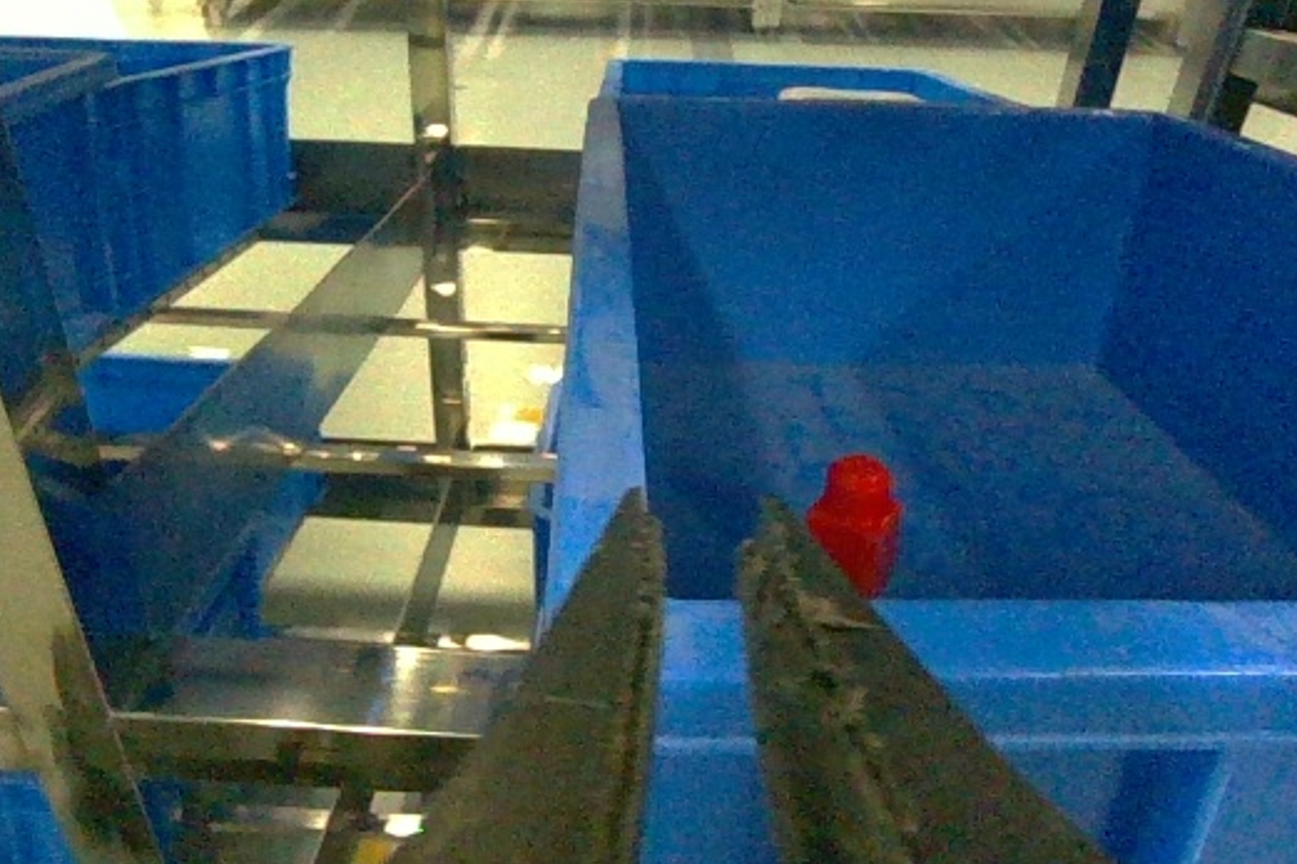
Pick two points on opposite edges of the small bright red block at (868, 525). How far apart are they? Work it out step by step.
Actual span ≈ 3.5 cm
Edge pixels: (818, 500), (896, 539)
Apparent span = √((896 - 818)² + (539 - 500)²) = 87 px
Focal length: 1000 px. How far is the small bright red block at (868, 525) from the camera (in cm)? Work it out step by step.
Depth = focal length · actual span / apparent span = 1000 · 3.5 / 87 = 40.2 cm
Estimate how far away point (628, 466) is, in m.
0.203
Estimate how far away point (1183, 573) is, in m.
0.448
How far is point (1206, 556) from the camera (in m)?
0.460
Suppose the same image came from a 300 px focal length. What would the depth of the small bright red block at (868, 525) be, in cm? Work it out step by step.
Depth = focal length · actual span / apparent span = 300 · 3.5 / 87 = 12.1 cm
